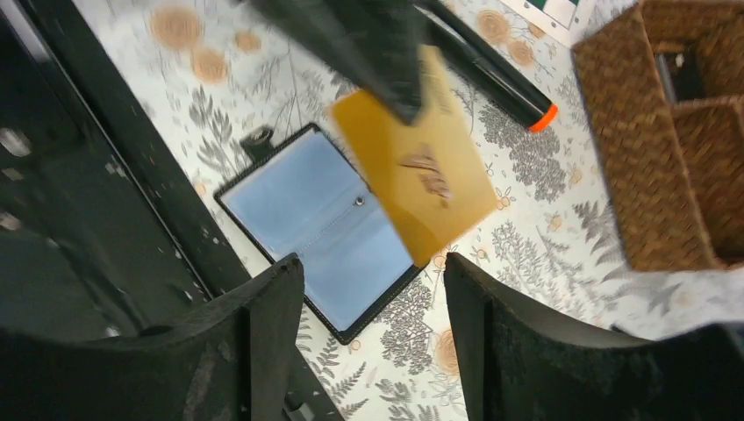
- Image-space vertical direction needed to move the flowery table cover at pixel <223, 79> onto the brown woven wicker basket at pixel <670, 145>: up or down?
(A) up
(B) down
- (B)
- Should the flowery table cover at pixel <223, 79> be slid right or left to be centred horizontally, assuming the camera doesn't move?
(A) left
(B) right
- (B)
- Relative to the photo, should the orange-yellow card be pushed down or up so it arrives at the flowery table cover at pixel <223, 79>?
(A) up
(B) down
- (A)
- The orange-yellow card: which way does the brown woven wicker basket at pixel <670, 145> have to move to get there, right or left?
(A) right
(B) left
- (B)
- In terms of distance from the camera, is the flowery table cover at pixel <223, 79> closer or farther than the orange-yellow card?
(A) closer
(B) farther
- (B)
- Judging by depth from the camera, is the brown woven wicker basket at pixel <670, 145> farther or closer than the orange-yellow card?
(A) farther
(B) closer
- (A)
